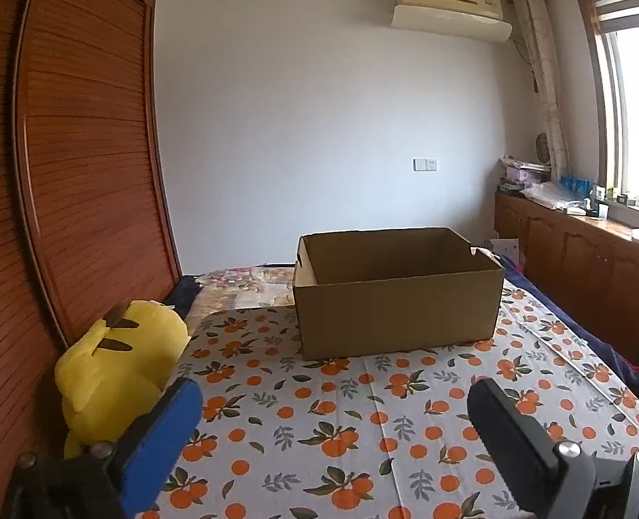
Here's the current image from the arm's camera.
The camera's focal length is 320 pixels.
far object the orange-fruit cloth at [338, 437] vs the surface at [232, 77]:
the surface at [232, 77]
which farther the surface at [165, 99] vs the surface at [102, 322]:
the surface at [165, 99]
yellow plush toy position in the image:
[117, 366]
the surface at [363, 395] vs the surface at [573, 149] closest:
the surface at [363, 395]
